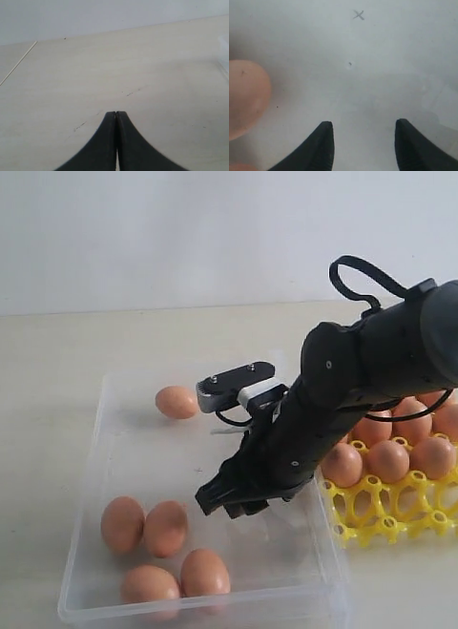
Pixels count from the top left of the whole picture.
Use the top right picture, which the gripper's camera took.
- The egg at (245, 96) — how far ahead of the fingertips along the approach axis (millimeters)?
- 22 mm
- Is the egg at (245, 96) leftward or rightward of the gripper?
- Left
